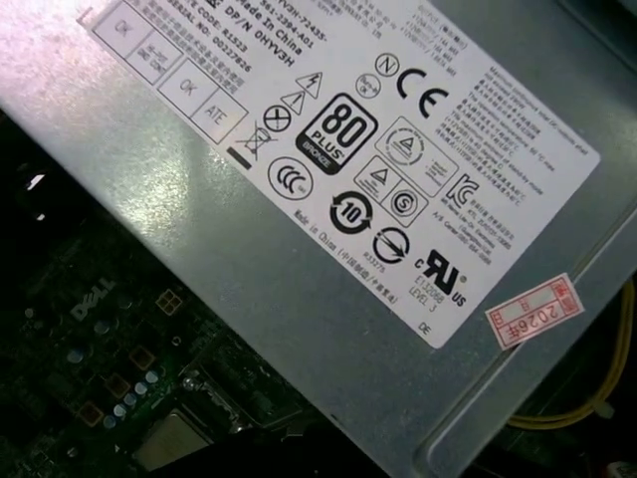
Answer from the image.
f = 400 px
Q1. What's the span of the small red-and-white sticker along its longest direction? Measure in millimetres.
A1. 15 millimetres

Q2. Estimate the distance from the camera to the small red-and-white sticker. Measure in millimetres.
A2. 63 millimetres

